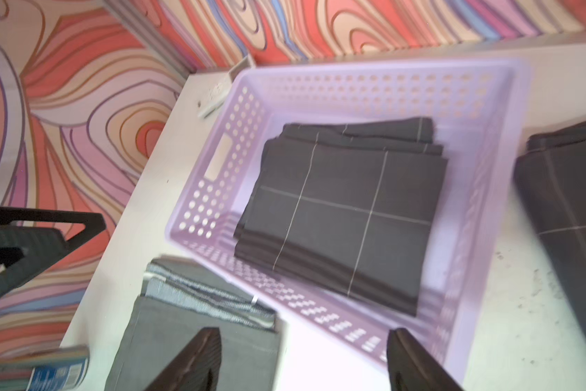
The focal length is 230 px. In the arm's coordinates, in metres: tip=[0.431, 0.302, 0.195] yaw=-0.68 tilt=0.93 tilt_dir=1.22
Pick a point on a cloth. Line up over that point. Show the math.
Cloth: pixel (584, 170)
Where the gripper would land: (376, 326)
Offset right in the image ≈ 0.188 m
Offset up in the image ≈ 0.119 m
Image right, in the arm's axes = (cos(yaw), sin(yaw)) = (cos(-0.68), sin(-0.68)) = (0.778, -0.629)
Image up, in the arm's axes = (-sin(yaw), cos(yaw)) = (0.629, 0.778)
Move = offset right × image right + offset up × image up = 0.188 × (0.778, -0.629) + 0.119 × (0.629, 0.778) = (0.221, -0.026) m
Target = tip + move = (0.431, 0.302) + (0.221, -0.026) = (0.652, 0.276) m
Distance to move = √(0.221² + (-0.026)²) = 0.223 m
Lined up before the move (within 0.02 m)? 0.223 ≥ 0.02, so no
